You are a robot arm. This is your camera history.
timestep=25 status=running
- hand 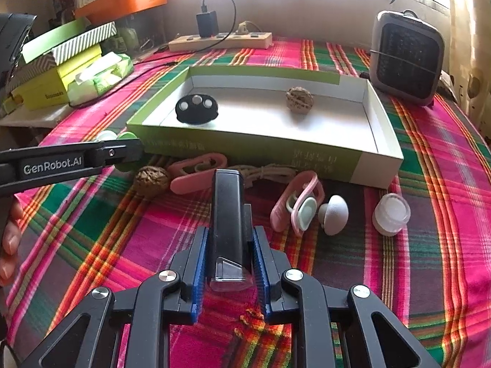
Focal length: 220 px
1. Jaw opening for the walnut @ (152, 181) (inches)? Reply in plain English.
The estimated width of the walnut @ (152, 181) is 1.1 in.
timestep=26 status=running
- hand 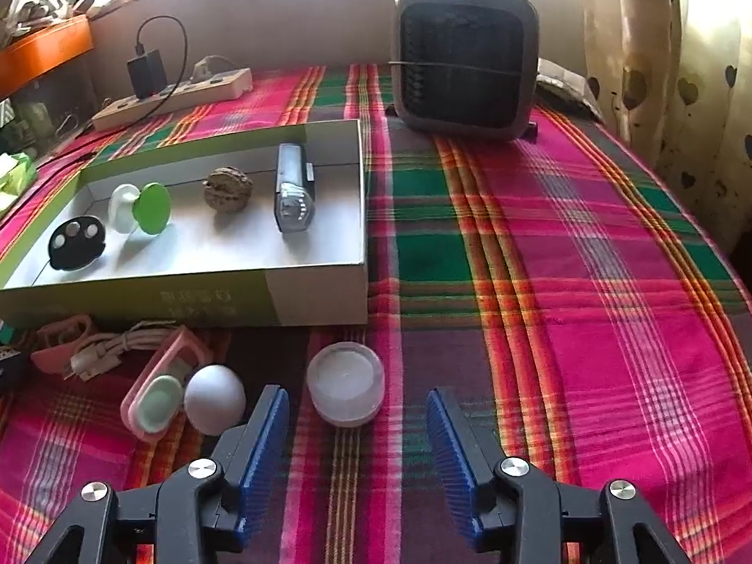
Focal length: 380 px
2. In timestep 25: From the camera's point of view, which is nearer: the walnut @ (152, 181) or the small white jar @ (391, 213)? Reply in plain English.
Between the walnut @ (152, 181) and the small white jar @ (391, 213), the one more in the foreground is the small white jar.
